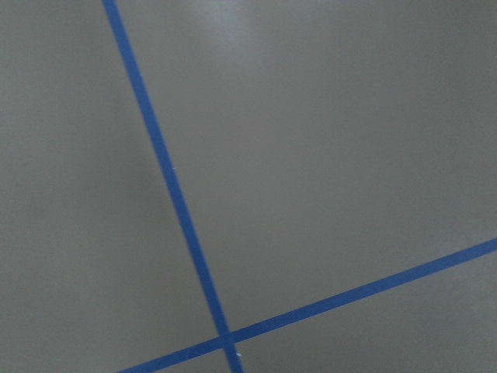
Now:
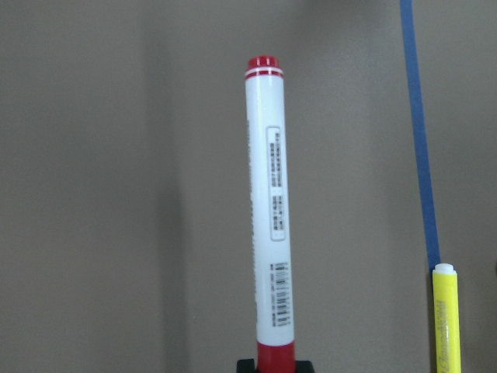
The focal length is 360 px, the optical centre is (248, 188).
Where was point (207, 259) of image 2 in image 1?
[453, 103]
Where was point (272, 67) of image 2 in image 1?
out of view
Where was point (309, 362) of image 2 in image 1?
out of view
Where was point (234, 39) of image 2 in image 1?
out of view
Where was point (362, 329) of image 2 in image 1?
out of view
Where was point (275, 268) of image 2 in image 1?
out of view
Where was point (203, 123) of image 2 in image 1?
out of view
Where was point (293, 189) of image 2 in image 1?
out of view
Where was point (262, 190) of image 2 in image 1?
out of view
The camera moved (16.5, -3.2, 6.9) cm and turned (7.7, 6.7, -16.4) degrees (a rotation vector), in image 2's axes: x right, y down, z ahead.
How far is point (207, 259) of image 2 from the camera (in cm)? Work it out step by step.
In image 1: (453, 103)
Lens distortion: small
With the camera's turn undone = (453, 103) rotated by (-7.7, -6.7, 16.4) degrees = (407, 207)
Parallax in x = 407 − 207 = 200 px
Pixels from centre = 407 − 248 = 159 px
Depth = (focal length × move right − pixels from centre × move ahead) / parallax = (360 × 16.5 − 159 × 6.9) / 200 = (5940 − 1097.1) / 200 = 4842.9 / 200 = 24.2 cm
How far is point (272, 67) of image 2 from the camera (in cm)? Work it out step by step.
In image 1: out of view, so can't triangulate
Estimated depth ≈ 13.3 cm
